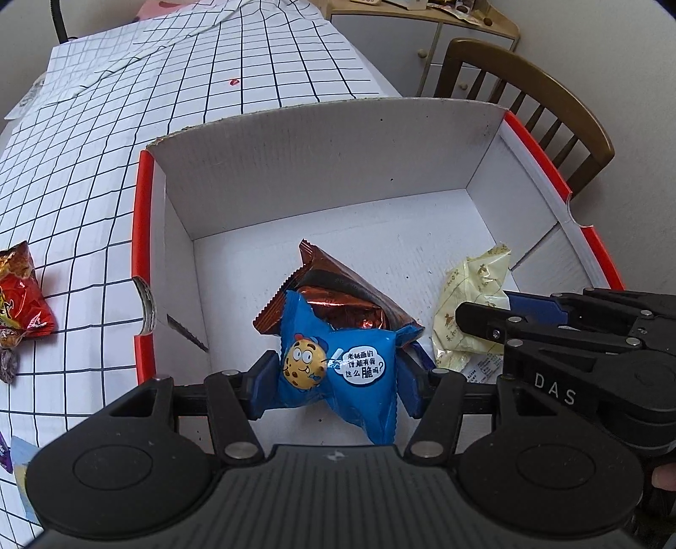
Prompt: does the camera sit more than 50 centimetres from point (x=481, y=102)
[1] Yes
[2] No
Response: 2

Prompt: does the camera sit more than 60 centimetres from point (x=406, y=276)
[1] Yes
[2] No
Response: 2

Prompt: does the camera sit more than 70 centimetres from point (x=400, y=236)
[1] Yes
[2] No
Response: 2

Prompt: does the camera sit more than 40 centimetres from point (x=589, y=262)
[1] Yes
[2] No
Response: 2

